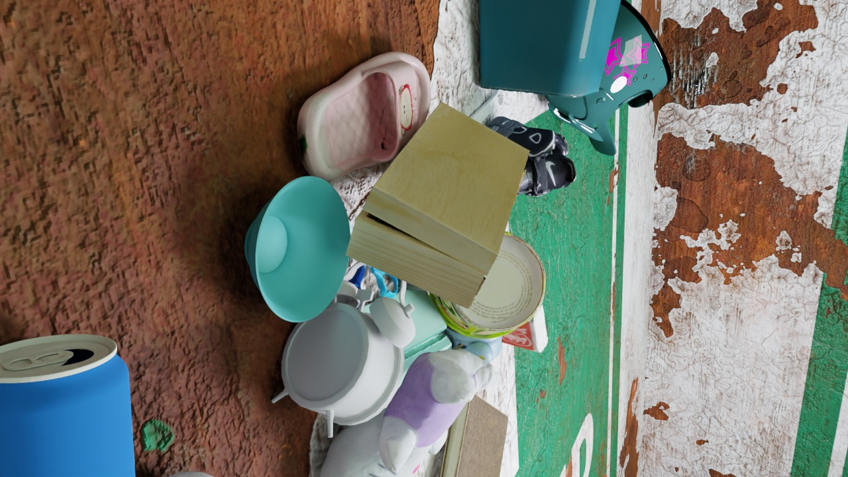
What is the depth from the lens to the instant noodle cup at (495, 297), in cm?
75.3
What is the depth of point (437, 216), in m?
0.573
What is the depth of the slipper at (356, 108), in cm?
60.7
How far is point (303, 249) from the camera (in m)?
0.493
